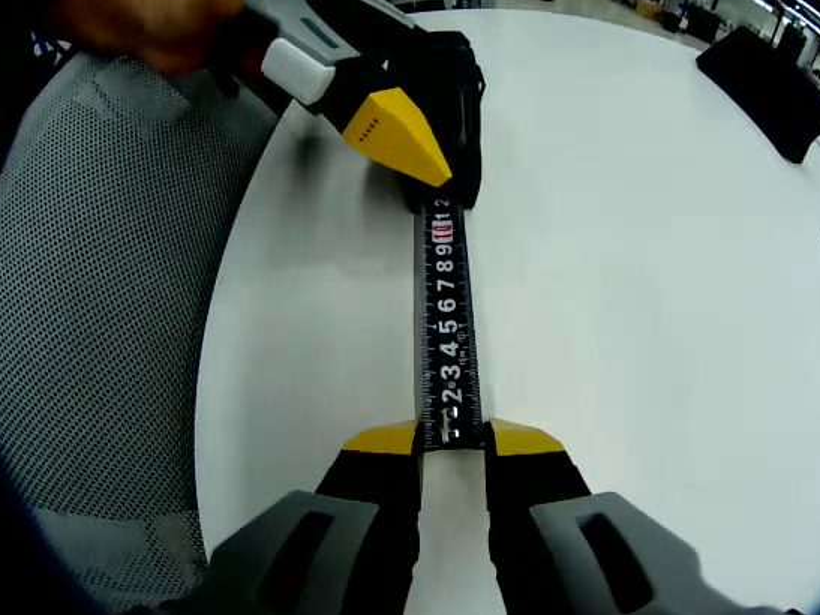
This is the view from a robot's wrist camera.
What's the distance to the tape measure from the camera position? Spell it out. Answer: Twelve centimetres
